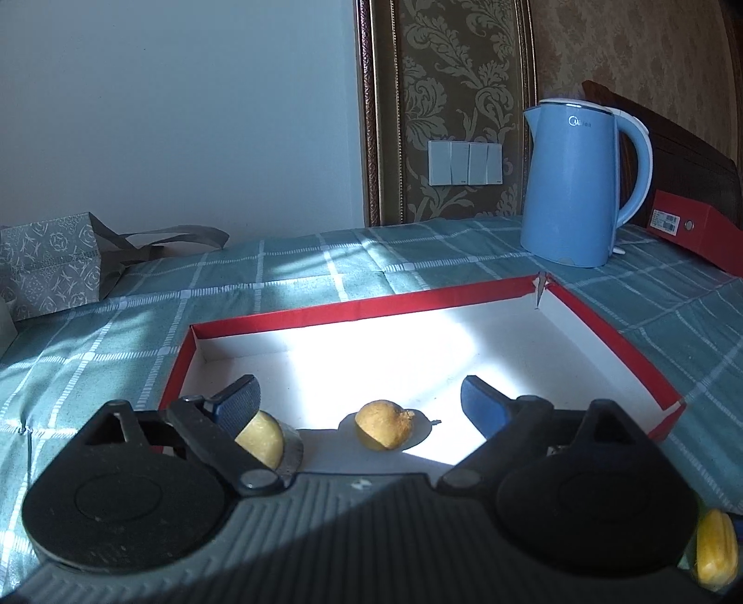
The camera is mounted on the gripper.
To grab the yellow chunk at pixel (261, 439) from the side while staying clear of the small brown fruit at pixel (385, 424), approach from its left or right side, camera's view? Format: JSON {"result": "left"}
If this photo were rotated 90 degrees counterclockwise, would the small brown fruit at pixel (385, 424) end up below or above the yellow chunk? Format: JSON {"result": "above"}
